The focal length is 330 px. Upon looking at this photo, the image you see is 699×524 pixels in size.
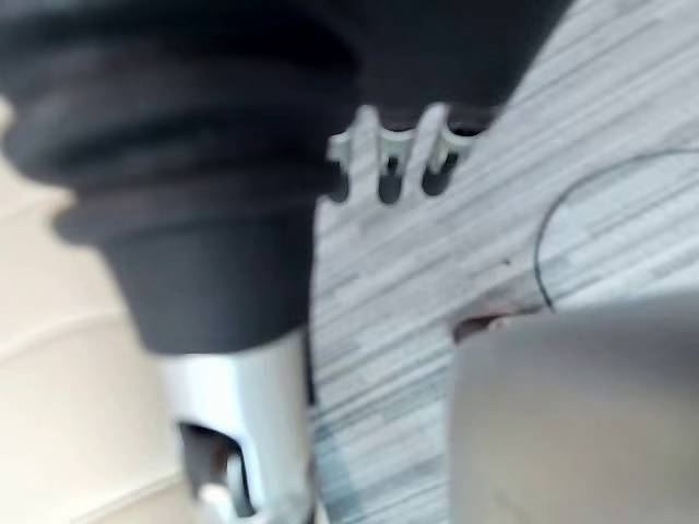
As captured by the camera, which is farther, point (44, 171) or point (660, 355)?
point (660, 355)

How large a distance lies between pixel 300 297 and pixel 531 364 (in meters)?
0.106

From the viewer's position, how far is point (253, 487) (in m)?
0.068

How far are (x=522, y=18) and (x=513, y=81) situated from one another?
26 millimetres

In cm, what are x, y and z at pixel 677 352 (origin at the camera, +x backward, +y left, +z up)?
(-9.4, -9.8, -2.2)

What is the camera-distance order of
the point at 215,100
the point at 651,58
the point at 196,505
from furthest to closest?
the point at 651,58
the point at 196,505
the point at 215,100

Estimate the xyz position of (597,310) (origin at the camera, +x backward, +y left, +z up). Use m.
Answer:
(-0.172, -0.135, -0.019)

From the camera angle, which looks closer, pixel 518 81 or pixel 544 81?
pixel 518 81

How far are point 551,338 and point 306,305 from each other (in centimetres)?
15.5

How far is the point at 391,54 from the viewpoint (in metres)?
0.062

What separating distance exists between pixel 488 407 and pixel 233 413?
17.2cm

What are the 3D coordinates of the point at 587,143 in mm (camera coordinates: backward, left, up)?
(-504, -377, 201)

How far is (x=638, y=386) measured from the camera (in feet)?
0.290

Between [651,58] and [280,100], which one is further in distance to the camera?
[651,58]

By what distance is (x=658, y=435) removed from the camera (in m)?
0.081

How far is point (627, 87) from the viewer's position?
0.504 meters

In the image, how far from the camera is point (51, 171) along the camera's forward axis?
1.99 inches

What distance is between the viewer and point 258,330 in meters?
0.059

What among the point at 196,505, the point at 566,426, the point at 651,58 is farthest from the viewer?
the point at 651,58

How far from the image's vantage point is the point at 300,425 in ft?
0.232

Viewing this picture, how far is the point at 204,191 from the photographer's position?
0.162 ft

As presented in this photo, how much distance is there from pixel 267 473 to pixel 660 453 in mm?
94
